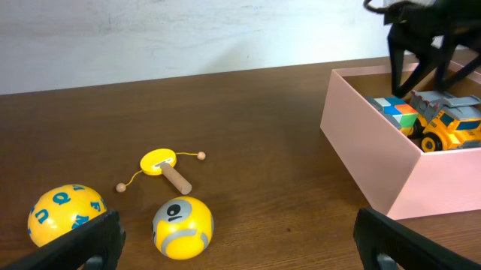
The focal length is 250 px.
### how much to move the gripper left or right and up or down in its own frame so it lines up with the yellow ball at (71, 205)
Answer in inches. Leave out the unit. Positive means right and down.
-6.2, 3.3

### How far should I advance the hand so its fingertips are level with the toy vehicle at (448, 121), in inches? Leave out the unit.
8.8

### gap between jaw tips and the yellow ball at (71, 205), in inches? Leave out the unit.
8.1

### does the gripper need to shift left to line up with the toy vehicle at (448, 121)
no

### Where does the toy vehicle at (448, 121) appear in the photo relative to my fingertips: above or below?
above

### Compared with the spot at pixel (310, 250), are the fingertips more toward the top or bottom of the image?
top

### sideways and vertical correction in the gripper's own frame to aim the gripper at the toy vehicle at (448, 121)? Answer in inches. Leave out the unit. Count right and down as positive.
10.7, 2.0

